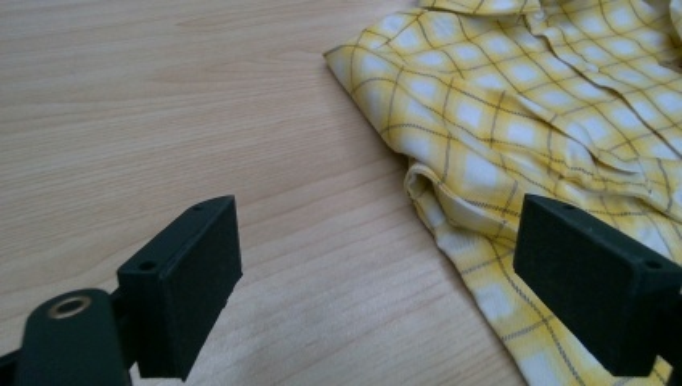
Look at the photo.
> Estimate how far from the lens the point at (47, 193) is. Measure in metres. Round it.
0.16 metres.
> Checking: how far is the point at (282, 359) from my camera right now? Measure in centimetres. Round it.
13 centimetres.
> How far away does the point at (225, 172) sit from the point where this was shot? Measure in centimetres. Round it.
17 centimetres.
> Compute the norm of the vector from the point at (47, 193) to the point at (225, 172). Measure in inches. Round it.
3 inches.
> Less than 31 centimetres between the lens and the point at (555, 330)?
Yes.
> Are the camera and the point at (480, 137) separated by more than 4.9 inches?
Yes.
